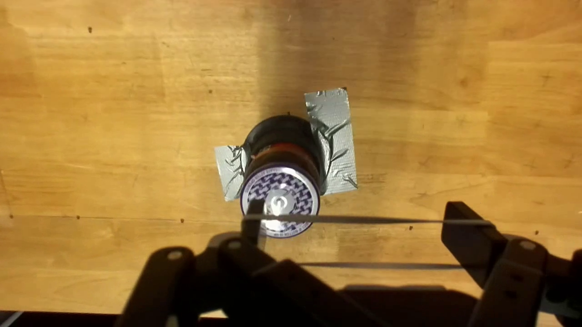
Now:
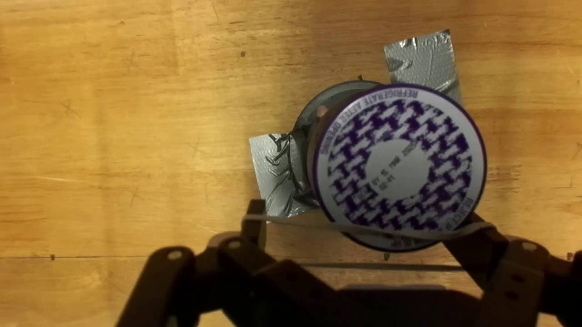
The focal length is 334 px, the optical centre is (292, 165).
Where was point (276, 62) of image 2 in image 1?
[233, 98]
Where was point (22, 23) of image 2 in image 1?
[49, 56]
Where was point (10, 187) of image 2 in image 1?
[44, 169]
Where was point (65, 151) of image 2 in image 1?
[84, 148]
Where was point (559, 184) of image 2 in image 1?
[407, 186]
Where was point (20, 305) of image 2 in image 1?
[55, 247]
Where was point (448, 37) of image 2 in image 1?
[345, 92]
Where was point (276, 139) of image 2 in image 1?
[232, 149]
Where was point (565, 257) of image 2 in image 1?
[408, 228]
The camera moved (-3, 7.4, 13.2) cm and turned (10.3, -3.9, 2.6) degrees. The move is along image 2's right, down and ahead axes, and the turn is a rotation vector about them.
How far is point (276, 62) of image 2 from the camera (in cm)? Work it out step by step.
Match in image 1: (233, 98)
Lens distortion: small
Corrected for the turn = (233, 98) rotated by (-10.3, 3.9, -2.6) degrees = (256, 161)
Parallax in y = 161 − 62 = 99 px
Pixels from centre = 161 − 165 = -4 px
Depth = (focal length × move down − pixels from centre × move ahead) ÷ parallax = (334 × 7.4 − (-4) × 13.2) ÷ 99 = (2471.6 − (-52.8)) ÷ 99 = 2524.4 ÷ 99 = 25.5 cm
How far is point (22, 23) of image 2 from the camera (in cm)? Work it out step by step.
Match in image 1: (49, 56)
Lens distortion: small
Corrected for the turn = (49, 56) rotated by (-10.3, 3.9, -2.6) degrees = (87, 132)
Parallax in y = 132 − 23 = 109 px
Pixels from centre = 132 − 165 = -33 px
Depth = (focal length × move down − pixels from centre × move ahead) ÷ parallax = (334 × 7.4 − (-33) × 13.2) ÷ 109 = (2471.6 − (-435.6)) ÷ 109 = 2907.2 ÷ 109 = 26.7 cm
